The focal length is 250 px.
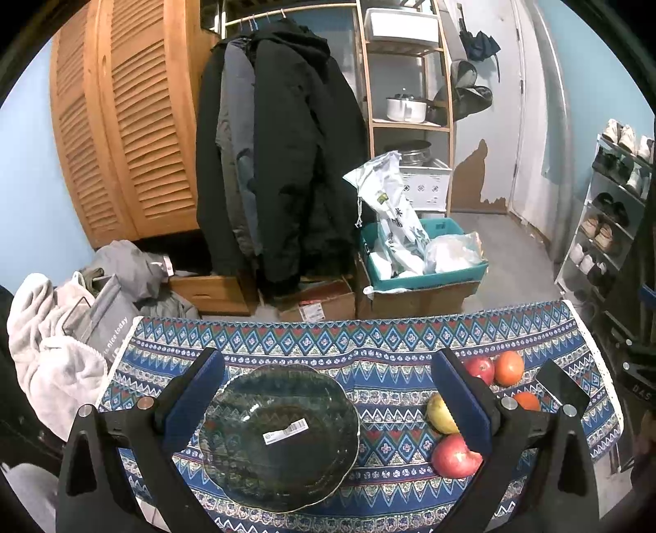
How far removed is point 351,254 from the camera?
0.778 m

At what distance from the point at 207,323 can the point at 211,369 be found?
18.51 inches

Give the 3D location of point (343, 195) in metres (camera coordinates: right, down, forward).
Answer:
(0.046, -0.217, 0.649)

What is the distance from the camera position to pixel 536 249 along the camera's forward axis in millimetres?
1262

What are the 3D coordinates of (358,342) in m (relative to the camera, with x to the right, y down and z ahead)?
(0.057, 0.119, 0.436)

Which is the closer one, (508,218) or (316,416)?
(316,416)

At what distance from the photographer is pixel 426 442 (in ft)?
0.979

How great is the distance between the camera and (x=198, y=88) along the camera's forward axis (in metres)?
0.495

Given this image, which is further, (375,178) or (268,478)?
(375,178)

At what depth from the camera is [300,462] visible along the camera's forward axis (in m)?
0.296

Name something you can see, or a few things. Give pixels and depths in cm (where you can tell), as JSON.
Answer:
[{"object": "dark green glass bowl", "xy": [279, 435]}, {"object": "teal crate", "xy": [422, 263], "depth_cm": 68.3}, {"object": "red apple", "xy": [455, 455], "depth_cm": 23.7}, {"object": "yellow fruit", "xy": [441, 414], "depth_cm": 29.1}]

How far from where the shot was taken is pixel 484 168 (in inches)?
56.93

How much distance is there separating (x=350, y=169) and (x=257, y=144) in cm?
25.6

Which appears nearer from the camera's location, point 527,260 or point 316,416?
point 316,416

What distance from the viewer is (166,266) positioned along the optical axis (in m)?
0.898

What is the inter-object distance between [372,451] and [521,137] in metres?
2.097

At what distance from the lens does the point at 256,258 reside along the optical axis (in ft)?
2.399

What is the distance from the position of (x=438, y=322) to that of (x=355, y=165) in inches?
18.25
